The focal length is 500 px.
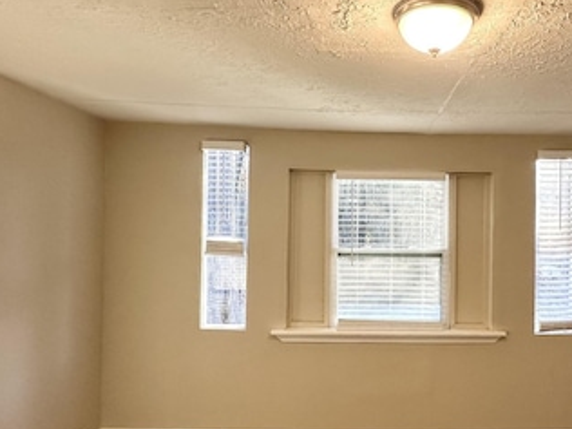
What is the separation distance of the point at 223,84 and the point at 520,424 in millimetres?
3076

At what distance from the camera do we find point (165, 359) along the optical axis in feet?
12.2

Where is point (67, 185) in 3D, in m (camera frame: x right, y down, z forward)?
(-1.31, -0.17, 3.36)

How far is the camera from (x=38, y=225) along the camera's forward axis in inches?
122

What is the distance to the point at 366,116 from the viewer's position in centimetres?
315

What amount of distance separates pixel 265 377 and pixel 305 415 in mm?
401

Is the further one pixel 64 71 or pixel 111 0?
pixel 64 71

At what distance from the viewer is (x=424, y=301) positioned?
3592 mm

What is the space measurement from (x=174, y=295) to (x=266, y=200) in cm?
96

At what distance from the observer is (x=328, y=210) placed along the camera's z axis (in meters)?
3.68

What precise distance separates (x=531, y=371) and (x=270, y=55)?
2876 millimetres

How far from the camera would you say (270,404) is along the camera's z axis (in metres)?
3.61

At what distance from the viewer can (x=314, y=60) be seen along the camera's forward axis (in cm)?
219

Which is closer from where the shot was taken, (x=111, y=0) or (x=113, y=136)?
(x=111, y=0)

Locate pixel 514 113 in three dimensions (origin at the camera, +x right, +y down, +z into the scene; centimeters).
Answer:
(141, -62, 288)

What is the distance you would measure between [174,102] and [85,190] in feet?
3.12

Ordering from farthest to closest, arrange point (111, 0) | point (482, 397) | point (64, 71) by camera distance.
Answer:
1. point (482, 397)
2. point (64, 71)
3. point (111, 0)

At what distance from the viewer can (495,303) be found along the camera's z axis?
344 cm

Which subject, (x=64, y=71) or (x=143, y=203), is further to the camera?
(x=143, y=203)

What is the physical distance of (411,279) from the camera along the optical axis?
11.8 feet

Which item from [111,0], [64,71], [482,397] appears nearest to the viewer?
[111,0]

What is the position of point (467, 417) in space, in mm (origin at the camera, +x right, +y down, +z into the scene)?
(1348, 1495, 3412)

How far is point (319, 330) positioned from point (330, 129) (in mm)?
1458
